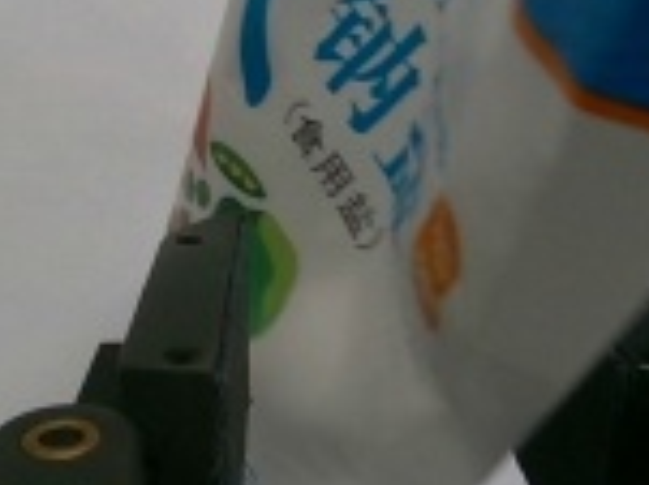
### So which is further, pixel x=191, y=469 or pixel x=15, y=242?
pixel x=15, y=242

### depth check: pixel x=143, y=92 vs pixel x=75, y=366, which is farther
pixel x=143, y=92

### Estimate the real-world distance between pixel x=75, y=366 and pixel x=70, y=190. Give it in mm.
41 mm

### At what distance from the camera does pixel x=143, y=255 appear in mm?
202 mm

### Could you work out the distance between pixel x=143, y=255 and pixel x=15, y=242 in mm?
27 mm

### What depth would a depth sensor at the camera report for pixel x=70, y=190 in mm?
204 mm

